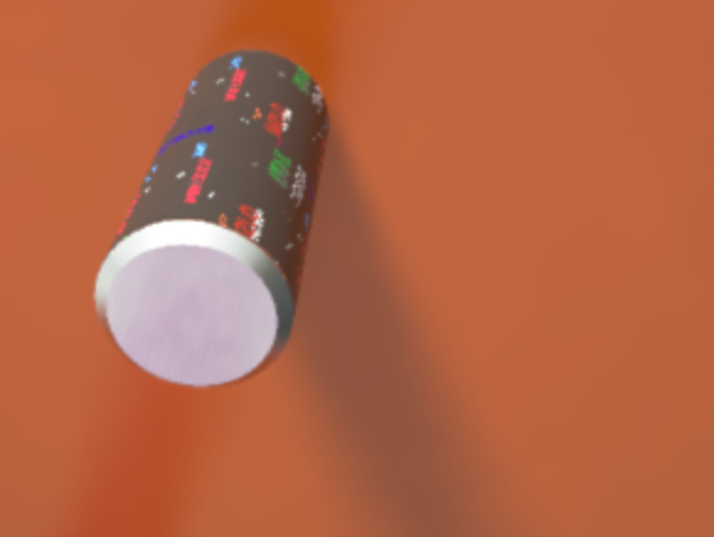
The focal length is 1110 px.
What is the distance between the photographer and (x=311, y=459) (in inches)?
19.43

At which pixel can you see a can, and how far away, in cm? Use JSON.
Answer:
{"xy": [220, 225], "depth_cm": 28.6}

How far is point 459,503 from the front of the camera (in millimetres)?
503

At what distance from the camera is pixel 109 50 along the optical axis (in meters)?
0.40

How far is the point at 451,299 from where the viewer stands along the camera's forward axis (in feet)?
1.46

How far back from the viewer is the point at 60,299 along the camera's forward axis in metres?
0.46

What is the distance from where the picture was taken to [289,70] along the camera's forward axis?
15.18 inches

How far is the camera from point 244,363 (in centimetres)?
30.2
